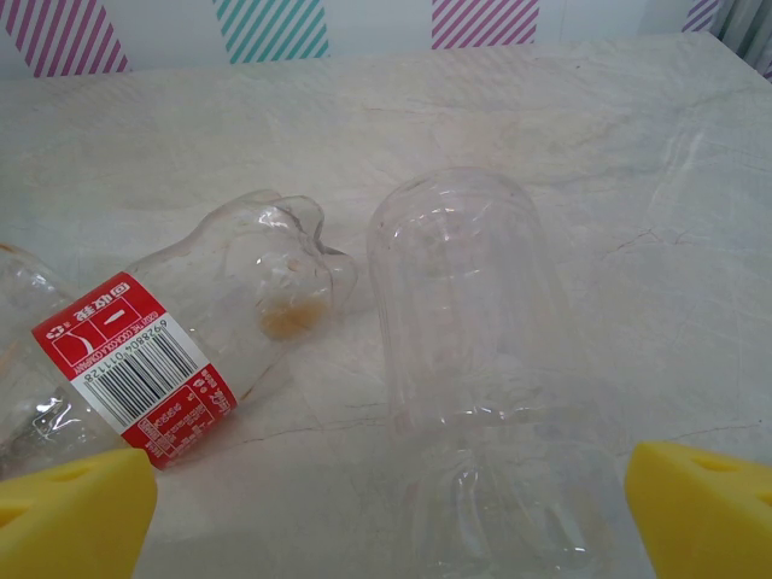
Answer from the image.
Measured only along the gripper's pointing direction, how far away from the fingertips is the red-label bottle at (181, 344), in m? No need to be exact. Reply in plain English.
The fingertips would come level with the red-label bottle at (181, 344) after a forward move of 0.05 m.
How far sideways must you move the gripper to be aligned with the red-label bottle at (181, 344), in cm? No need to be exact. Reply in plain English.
Compared with the fingertips, the red-label bottle at (181, 344) sits off to the side by 6 cm left.
